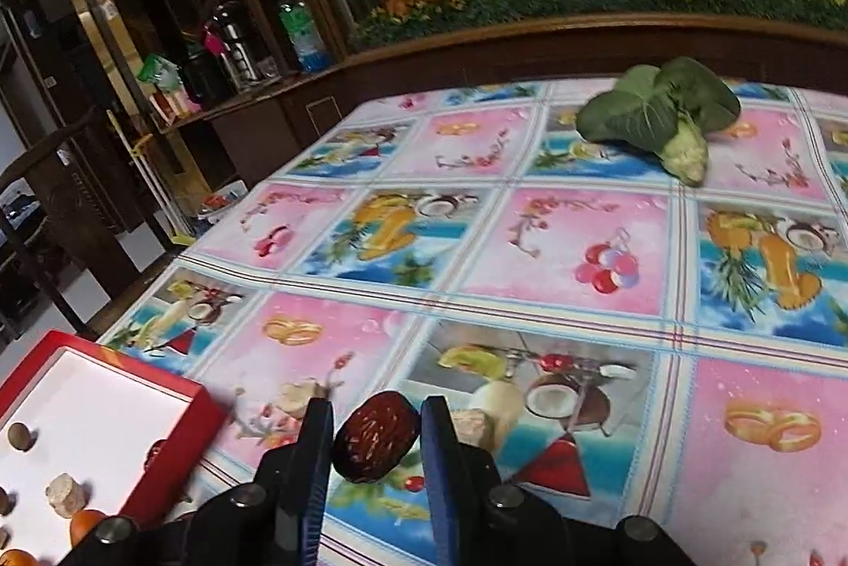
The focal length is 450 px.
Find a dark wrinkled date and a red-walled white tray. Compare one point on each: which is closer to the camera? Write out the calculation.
Dark wrinkled date: pixel (379, 432), depth ≈ 11.3 cm
Red-walled white tray: pixel (97, 406), depth ≈ 29.2 cm
Comparison: 11.3 < 29.2
Answer: dark wrinkled date
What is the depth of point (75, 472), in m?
0.243
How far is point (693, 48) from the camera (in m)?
0.735
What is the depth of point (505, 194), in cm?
33.3
